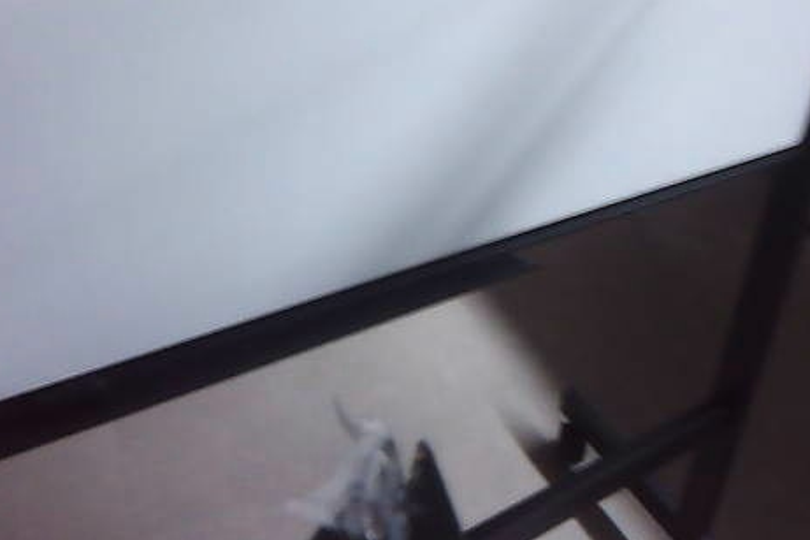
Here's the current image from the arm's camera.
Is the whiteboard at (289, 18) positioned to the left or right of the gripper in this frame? left
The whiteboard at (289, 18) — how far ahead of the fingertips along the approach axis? 32.8 centimeters
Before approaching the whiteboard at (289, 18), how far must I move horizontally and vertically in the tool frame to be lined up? 9.1 centimeters to the left, 5.9 centimeters down
